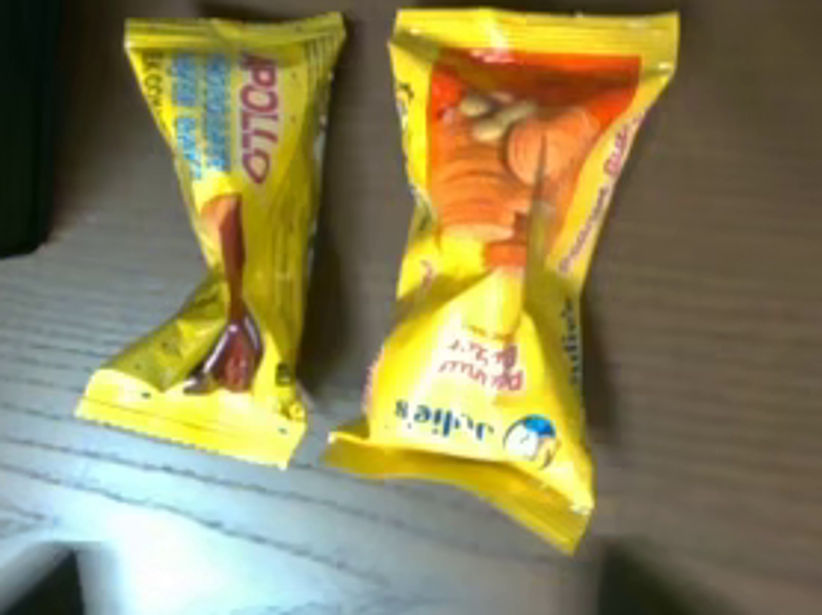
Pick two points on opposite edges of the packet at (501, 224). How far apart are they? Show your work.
Real span ≈ 11.0 cm
Edges: (453, 484), (540, 16)
Span in the image = √((540 − 453)² + (484 − 16)²) = 476 px
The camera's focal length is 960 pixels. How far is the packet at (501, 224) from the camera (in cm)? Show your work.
Depth = focal length × real span / span in the image = 960 × 11.0 / 476 = 22.2 cm
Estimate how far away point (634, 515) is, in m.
0.24
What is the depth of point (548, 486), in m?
0.22
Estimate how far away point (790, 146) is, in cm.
22.9
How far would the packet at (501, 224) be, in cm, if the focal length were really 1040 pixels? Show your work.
Depth = focal length × real span / span in the image = 1040 × 11.0 / 476 = 24.0 cm
